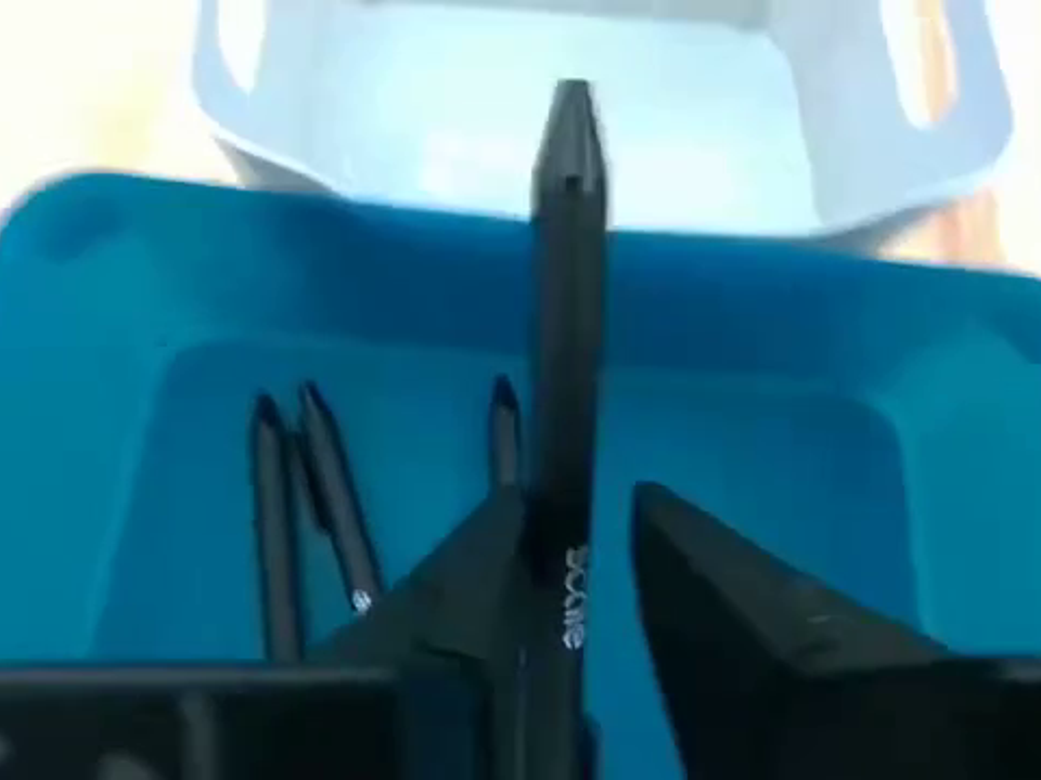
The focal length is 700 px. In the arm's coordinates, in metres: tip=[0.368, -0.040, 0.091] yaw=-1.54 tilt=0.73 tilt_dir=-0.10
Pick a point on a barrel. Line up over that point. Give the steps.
Barrel: pixel (567, 618)
Where the gripper would land: (584, 518)
Error right in the image ≈ -0.005 m
Error up in the image ≈ -0.016 m
Image right, in the arm's axes = (cos(yaw), sin(yaw)) = (cos(-1.54), sin(-1.54)) = (0.031, -1.000)
Image up, in the arm's axes = (-sin(yaw), cos(yaw)) = (1.000, 0.031)
Move = error right × image right + error up × image up = -0.005 × (0.031, -1.000) + (-0.016) × (1.000, 0.031) = (-0.016, 0.005) m
New position = tip + move = (0.368, -0.040) + (-0.016, 0.005) = (0.352, -0.035) m
Distance to move = √((-0.016)² + 0.005²) = 0.017 m
Lined up before moving (within 0.02 m)? 0.017 < 0.02, so yes
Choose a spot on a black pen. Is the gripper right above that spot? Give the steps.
Black pen: pixel (567, 304)
Where the gripper would land: (584, 518)
Error right in the image ≈ -0.008 m
Error up in the image ≈ 0.020 m
Image right, in the arm's axes = (cos(yaw), sin(yaw)) = (cos(-1.54), sin(-1.54)) = (0.031, -1.000)
Image up, in the arm's axes = (-sin(yaw), cos(yaw)) = (1.000, 0.031)
Move = error right × image right + error up × image up = -0.008 × (0.031, -1.000) + 0.020 × (1.000, 0.031) = (0.020, 0.009) m
New position = tip + move = (0.368, -0.040) + (0.020, 0.009) = (0.388, -0.031) m
Distance to move = √(0.020² + 0.009²) = 0.022 m
Lined up (within 0.02 m)? 0.022 ≥ 0.02, so no
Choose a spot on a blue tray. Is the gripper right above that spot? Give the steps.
Blue tray: pixel (59, 391)
Where the gripper would land: (584, 518)
Error right in the image ≈ -0.115 m
Error up in the image ≈ 0.042 m
Image right, in the arm's axes = (cos(yaw), sin(yaw)) = (cos(-1.54), sin(-1.54)) = (0.031, -1.000)
Image up, in the arm's axes = (-sin(yaw), cos(yaw)) = (1.000, 0.031)
Move = error right × image right + error up × image up = -0.115 × (0.031, -1.000) + 0.042 × (1.000, 0.031) = (0.038, 0.116) m
New position = tip + move = (0.368, -0.040) + (0.038, 0.116) = (0.406, 0.076) m
Distance to move = √(0.038² + 0.116²) = 0.122 m
Lined up (within 0.02 m)? 0.122 ≥ 0.02, so no
